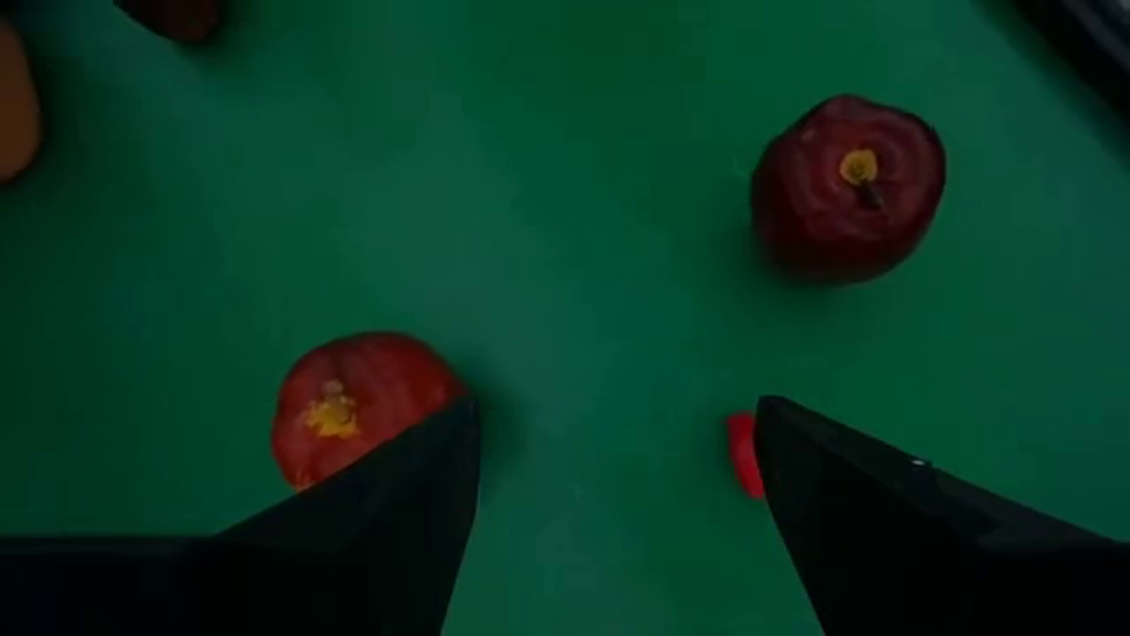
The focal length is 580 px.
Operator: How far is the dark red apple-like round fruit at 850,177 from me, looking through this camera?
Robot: Around 20.5 cm.
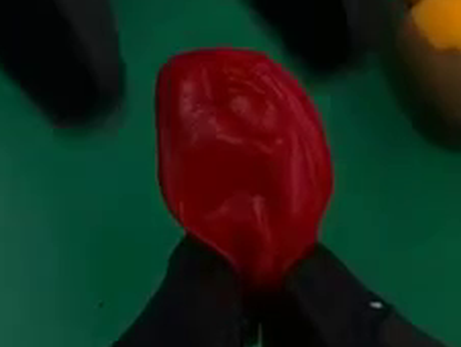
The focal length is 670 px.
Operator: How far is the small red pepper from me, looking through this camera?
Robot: Around 9.2 cm.
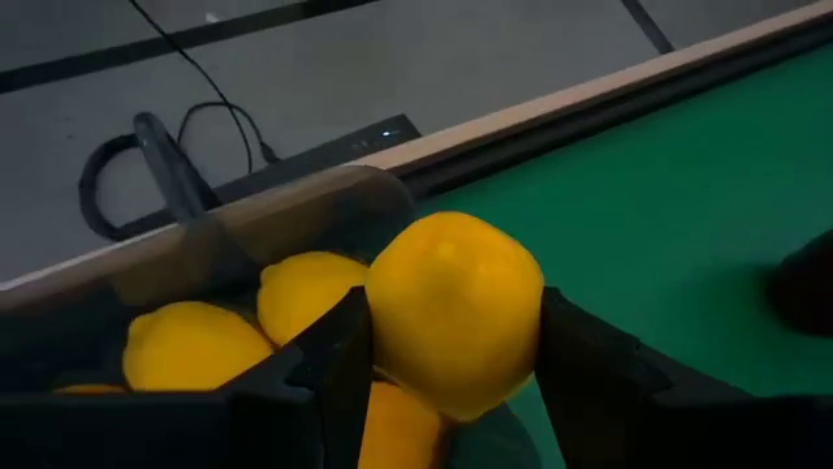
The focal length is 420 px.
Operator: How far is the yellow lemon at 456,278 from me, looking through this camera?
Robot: Around 8.9 cm.
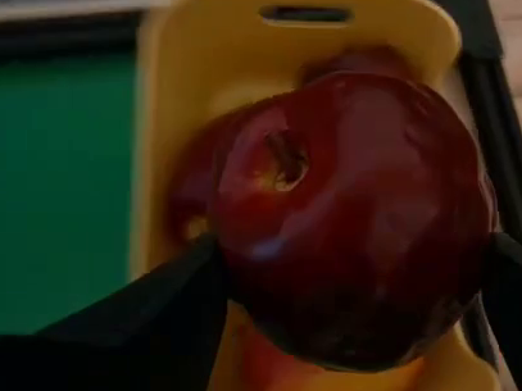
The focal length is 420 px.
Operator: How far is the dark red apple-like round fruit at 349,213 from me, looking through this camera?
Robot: Around 8.0 cm.
